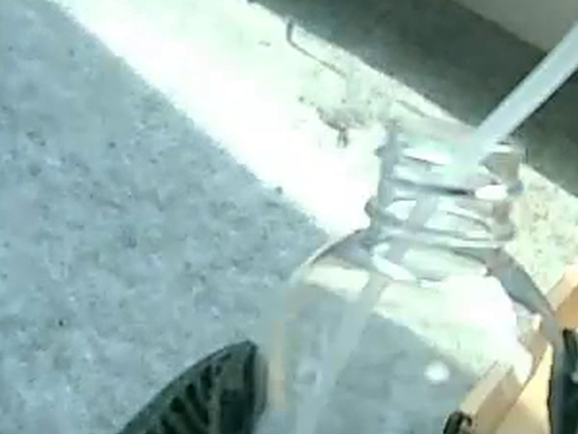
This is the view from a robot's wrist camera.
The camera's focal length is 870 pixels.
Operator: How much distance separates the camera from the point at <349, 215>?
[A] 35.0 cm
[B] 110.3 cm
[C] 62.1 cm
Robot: [A]
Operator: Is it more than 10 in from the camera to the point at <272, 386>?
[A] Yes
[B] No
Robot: [B]
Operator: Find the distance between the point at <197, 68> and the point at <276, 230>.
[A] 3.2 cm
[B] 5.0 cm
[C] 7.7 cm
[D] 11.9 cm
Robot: [D]
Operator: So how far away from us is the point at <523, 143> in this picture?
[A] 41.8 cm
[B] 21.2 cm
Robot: [A]
